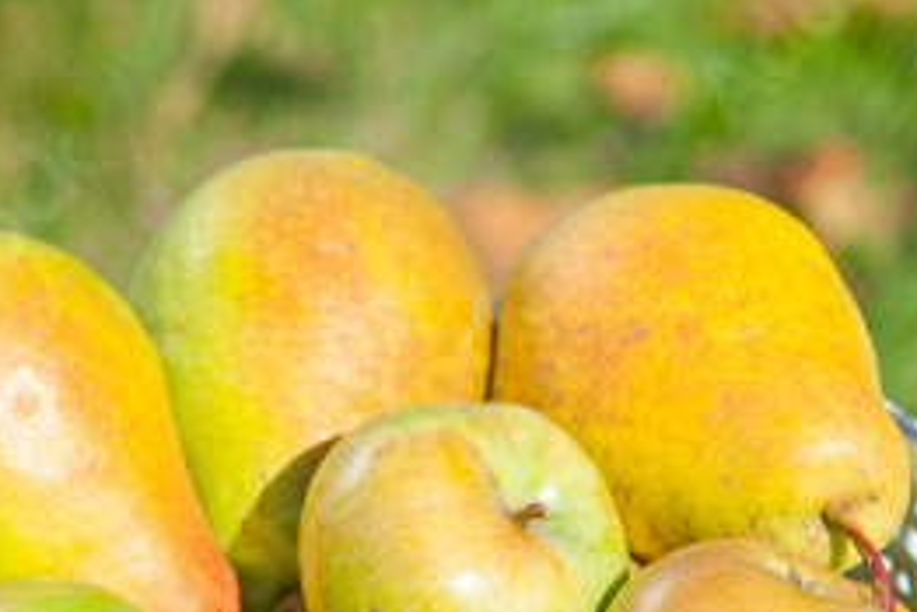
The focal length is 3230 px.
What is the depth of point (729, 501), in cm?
69.3
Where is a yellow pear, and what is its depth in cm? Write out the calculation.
Position in the image: (302, 326)
Opposite edges: (208, 515), (383, 166)
Size in pixels = √((383 - 208)² + (515 - 166)²) = 390 px
Physical size ≈ 8.7 cm
Distance = focal length × physical size / size in pixels = 3230 × 8.7 / 390 = 72.1 cm
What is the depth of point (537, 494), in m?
0.676
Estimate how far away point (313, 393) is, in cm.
71.3
